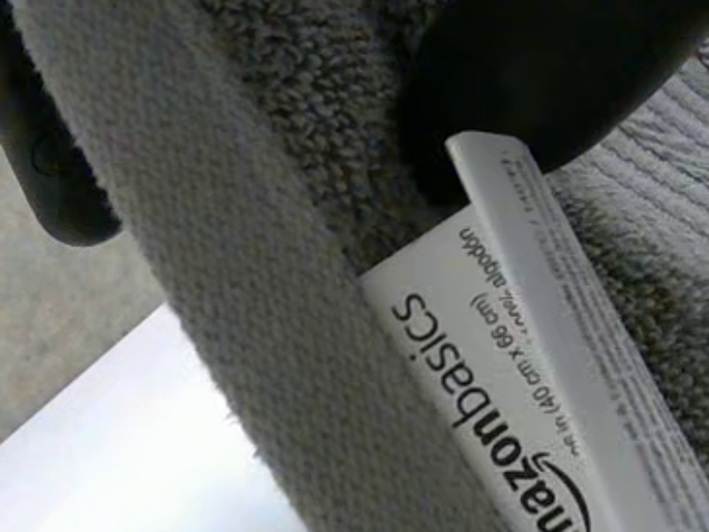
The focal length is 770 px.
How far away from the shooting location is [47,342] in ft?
1.611

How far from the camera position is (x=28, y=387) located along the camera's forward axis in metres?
0.486

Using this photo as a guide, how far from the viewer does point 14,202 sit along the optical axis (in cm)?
47.7

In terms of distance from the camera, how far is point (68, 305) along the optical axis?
1.631ft

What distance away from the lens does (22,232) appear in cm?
48.0

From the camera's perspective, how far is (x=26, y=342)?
48.4 cm

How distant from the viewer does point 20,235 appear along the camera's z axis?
18.88 inches
